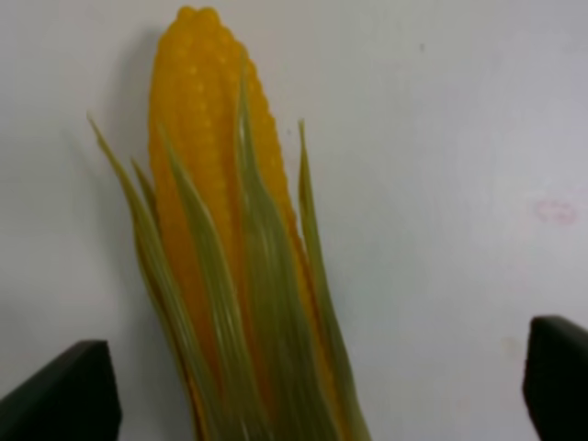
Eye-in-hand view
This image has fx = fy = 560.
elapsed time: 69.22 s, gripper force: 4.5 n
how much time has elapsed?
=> the elapsed time is 69.22 s.
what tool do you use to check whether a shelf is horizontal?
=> a spirit level
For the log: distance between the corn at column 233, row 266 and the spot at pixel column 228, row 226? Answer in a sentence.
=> The distance separating the corn at column 233, row 266 and the spot at pixel column 228, row 226 is roughly 10 millimetres.
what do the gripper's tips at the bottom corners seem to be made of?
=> they look like black rubber or plastic.
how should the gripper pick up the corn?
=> gently, around the middle
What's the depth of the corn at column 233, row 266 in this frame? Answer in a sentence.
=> The corn at column 233, row 266 lies at roughly 137 millimetres from the camera.
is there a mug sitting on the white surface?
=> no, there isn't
